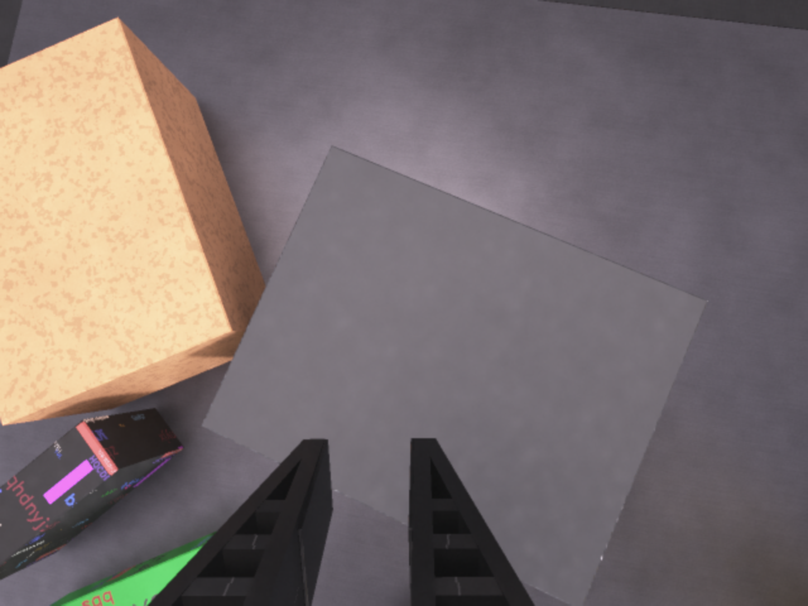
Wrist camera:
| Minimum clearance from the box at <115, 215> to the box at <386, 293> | 0.4 centimeters |
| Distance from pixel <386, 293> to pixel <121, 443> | 15.8 centimeters |
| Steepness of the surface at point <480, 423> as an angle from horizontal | 0 deg |
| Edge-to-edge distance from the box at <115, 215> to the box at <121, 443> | 0.9 centimeters |
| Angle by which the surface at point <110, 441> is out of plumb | 0 deg |
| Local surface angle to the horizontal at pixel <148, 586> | 0 deg |
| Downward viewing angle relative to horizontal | 83 deg |
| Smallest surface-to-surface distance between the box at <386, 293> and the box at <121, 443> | 5.0 centimeters |
